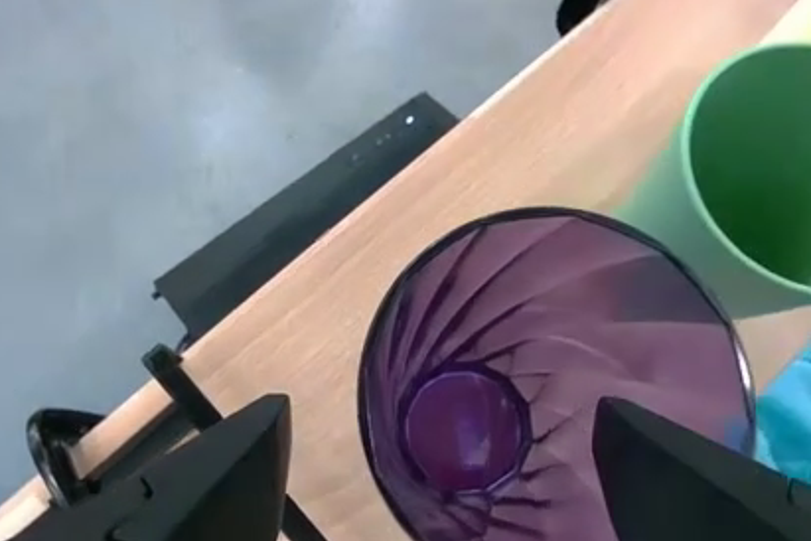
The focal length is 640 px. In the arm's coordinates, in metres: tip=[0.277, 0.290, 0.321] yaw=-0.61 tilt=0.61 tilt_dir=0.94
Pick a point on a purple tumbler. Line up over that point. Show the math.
Purple tumbler: pixel (543, 314)
Spot straight below the gripper: (416, 466)
Error right in the picture ≈ 0.038 m
Error up in the picture ≈ 0.045 m
Picture right, in the arm's axes = (cos(yaw), sin(yaw)) = (cos(-0.61), sin(-0.61)) = (0.820, -0.573)
Picture up, in the arm's axes = (-sin(yaw), cos(yaw)) = (0.573, 0.820)
Move = error right · picture right + error up · picture up = 0.038 · (0.820, -0.573) + 0.045 · (0.573, 0.820) = (0.057, 0.015) m
Target = tip + move = (0.277, 0.290) + (0.057, 0.015) = (0.334, 0.305) m
Length of the move = √(0.057² + 0.015²) = 0.059 m
Already lined up (within 0.02 m)? 0.059 ≥ 0.02, so no
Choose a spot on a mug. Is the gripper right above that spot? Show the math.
Mug: pixel (794, 196)
Spot straight below the gripper: (416, 466)
Error right in the picture ≈ 0.144 m
Error up in the picture ≈ 0.097 m
Picture right, in the arm's axes = (cos(yaw), sin(yaw)) = (cos(-0.61), sin(-0.61)) = (0.820, -0.573)
Picture up, in the arm's axes = (-sin(yaw), cos(yaw)) = (0.573, 0.820)
Move = error right · picture right + error up · picture up = 0.144 · (0.820, -0.573) + 0.097 · (0.573, 0.820) = (0.174, -0.003) m
Target = tip + move = (0.277, 0.290) + (0.174, -0.003) = (0.451, 0.287) m
Length of the move = √(0.174² + (-0.003)²) = 0.174 m
Lined up (within 0.02 m)? 0.174 ≥ 0.02, so no
